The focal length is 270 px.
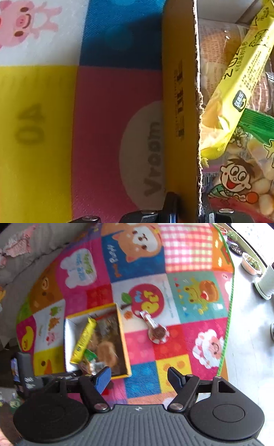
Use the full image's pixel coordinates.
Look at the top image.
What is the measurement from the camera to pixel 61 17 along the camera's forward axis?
21.0cm

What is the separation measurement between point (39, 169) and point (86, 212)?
0.150 ft

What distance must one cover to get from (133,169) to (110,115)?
0.139 feet

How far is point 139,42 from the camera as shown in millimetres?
212

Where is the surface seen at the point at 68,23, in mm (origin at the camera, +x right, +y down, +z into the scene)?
(-58, -73, 210)

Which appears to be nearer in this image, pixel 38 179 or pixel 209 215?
pixel 209 215

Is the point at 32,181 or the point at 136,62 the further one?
the point at 136,62

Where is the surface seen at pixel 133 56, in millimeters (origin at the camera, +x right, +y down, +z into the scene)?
(-3, -43, 209)

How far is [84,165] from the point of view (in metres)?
0.19

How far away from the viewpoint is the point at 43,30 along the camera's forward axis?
0.677 feet

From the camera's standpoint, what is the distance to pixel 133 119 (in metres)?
0.20

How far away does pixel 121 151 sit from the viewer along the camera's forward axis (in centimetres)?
19.3

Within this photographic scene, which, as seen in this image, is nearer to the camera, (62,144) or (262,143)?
(262,143)

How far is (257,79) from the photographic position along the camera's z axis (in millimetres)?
155

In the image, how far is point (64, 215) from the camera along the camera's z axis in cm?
17.6

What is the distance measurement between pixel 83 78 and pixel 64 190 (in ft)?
0.27

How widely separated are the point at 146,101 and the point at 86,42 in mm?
68
